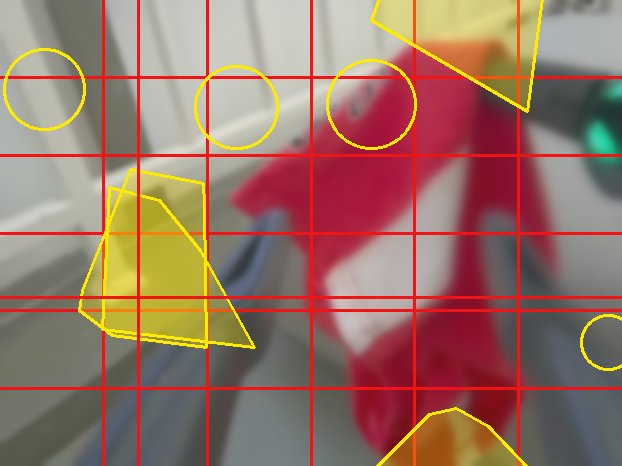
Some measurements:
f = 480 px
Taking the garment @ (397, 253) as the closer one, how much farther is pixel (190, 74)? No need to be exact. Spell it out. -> Thirty-three inches.
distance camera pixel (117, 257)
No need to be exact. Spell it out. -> Thirty-two inches.
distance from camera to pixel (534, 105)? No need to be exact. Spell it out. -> Six inches.
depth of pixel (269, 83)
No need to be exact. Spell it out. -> Thirty-six inches.
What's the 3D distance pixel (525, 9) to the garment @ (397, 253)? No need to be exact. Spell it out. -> Eighty inches.
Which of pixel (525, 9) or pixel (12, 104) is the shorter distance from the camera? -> Pixel (12, 104).
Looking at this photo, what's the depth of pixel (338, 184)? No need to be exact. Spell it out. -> Eight inches.
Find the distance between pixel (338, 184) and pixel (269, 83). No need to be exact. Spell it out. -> Thirty inches.
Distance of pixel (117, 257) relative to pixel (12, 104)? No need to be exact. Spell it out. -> Thirteen inches.
